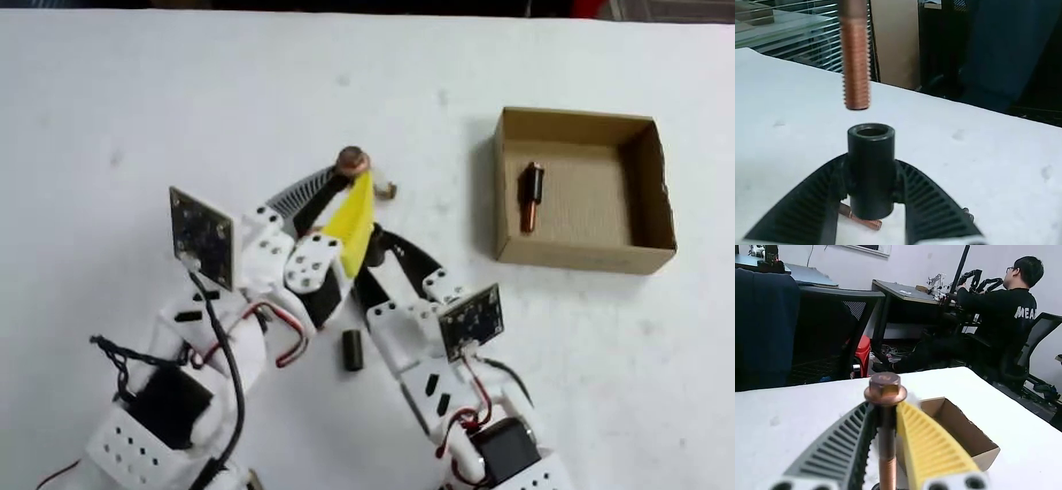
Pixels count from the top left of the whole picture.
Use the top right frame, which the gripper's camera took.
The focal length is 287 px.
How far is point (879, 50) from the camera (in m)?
1.108
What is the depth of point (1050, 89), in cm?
52.6
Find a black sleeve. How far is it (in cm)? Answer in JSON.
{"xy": [871, 168], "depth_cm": 11.8}
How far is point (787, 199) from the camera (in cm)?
9.9
